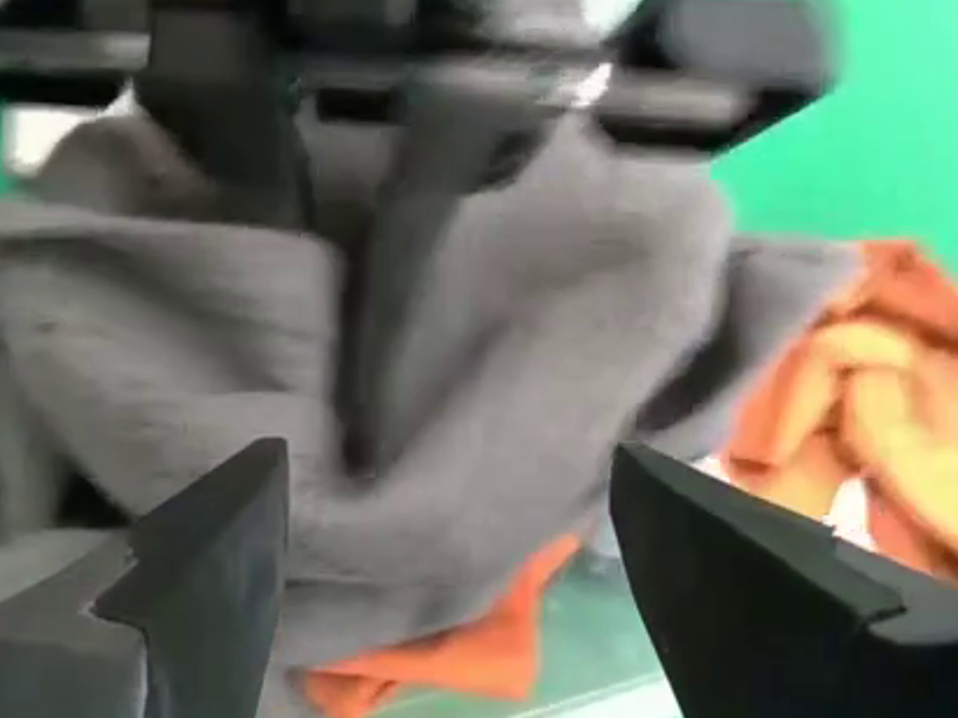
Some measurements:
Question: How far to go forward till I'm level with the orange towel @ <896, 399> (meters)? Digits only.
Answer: 0.212

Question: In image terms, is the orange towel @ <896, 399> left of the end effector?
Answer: No

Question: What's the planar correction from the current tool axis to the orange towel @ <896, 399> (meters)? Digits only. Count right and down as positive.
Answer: 0.220, 0.088

